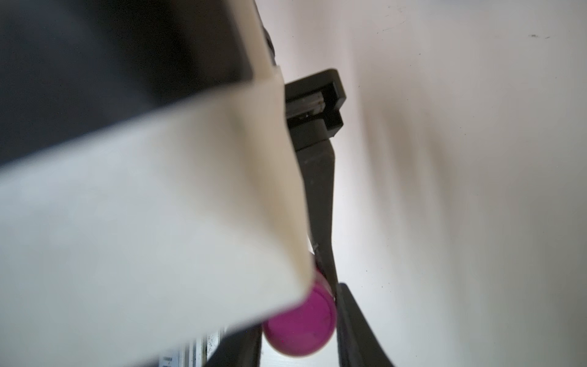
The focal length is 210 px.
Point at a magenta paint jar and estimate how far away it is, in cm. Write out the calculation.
Pixel: (298, 331)
Edges: (277, 350), (332, 295)
Span in the image = sqrt((332 - 277)^2 + (350 - 295)^2) = 78 px
True span ≈ 3.3 cm
Distance from the camera = focal length * true span / span in the image = 210 * 3.3 / 78 = 8.9 cm
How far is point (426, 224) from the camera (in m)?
0.245
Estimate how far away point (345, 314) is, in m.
0.075
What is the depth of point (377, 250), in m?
0.256
